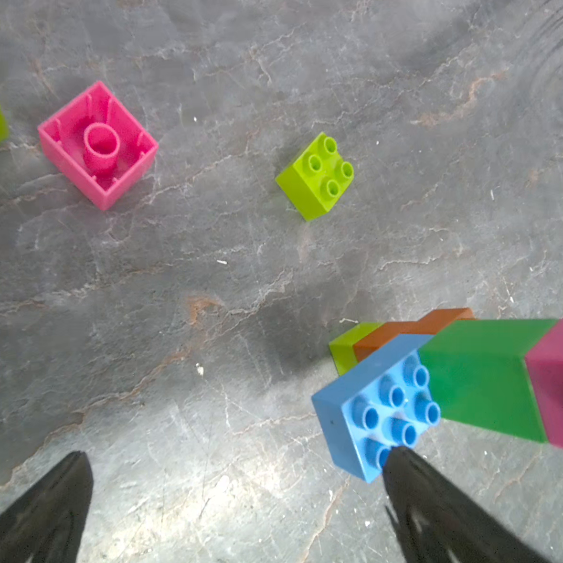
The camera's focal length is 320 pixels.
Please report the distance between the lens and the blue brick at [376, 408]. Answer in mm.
Around 127 mm.
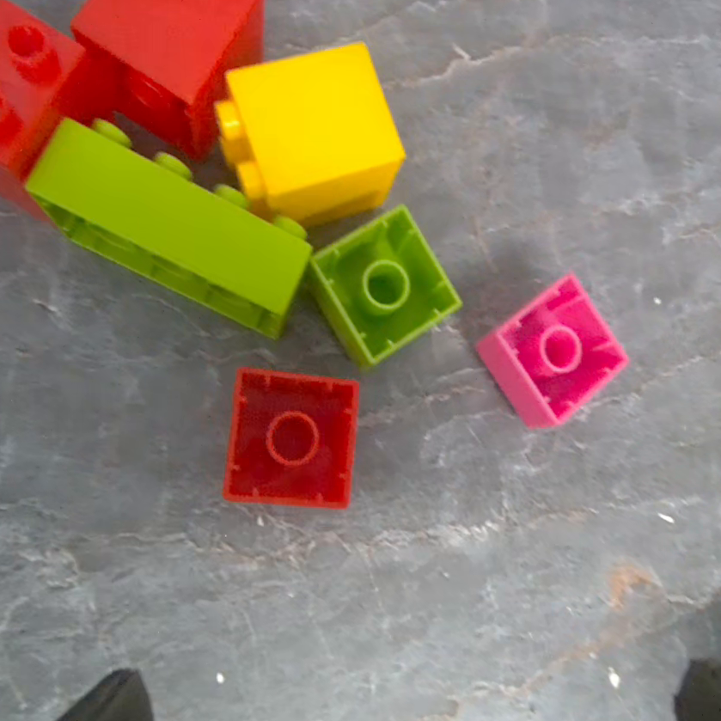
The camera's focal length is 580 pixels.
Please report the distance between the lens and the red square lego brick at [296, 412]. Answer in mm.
Around 150 mm.
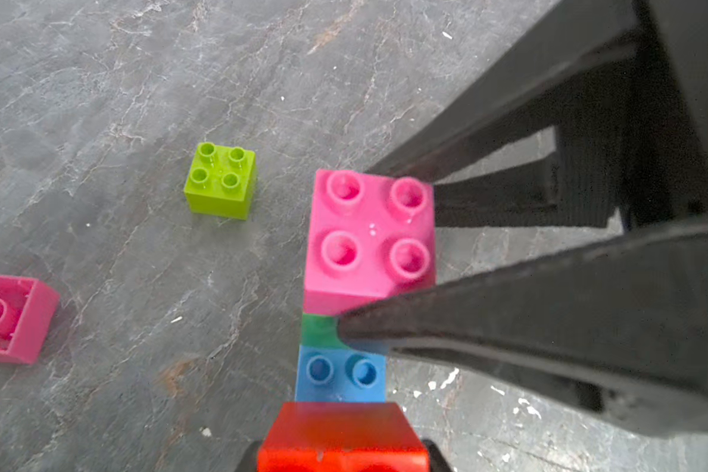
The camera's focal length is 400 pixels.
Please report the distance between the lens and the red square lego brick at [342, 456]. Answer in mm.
Around 74 mm.
